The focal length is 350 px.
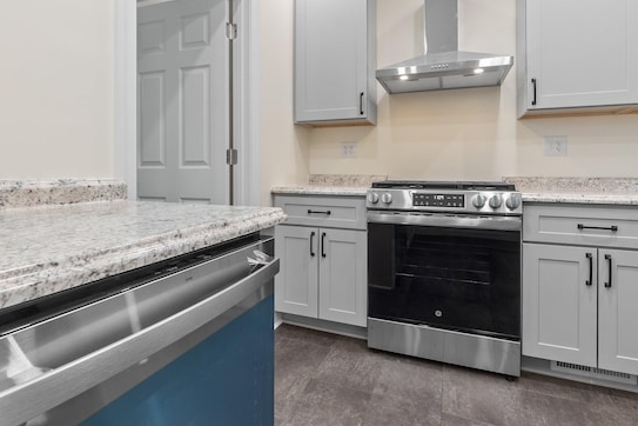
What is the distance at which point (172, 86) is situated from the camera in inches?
90.4

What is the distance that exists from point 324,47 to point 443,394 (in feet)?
7.51

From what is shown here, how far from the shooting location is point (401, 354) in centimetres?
209

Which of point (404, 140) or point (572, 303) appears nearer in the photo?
point (572, 303)

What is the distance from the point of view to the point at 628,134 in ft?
6.99

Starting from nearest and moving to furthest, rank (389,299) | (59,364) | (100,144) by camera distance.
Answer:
(59,364) → (100,144) → (389,299)

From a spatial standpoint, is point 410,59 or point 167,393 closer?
point 167,393

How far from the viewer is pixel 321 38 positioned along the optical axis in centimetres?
254

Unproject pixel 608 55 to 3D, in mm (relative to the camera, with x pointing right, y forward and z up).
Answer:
(1590, 1882, 864)

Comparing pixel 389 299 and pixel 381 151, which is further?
pixel 381 151

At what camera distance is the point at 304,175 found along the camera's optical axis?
2928 millimetres

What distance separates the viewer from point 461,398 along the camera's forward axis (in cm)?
169

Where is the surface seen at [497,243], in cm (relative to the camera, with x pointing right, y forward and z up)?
(92, 182, -15)

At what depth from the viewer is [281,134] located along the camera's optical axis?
253cm

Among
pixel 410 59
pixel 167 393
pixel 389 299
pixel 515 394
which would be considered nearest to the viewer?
pixel 167 393

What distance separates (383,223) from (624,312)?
1.21 metres

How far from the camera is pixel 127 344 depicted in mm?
471

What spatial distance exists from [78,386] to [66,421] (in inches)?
1.8

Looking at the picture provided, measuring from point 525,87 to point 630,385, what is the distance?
1.66m

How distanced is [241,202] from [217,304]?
5.22 feet

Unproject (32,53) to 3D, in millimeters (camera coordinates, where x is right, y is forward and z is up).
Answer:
(-836, 1035, 466)

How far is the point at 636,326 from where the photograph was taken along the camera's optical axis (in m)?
1.66

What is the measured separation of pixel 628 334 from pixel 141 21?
331 cm
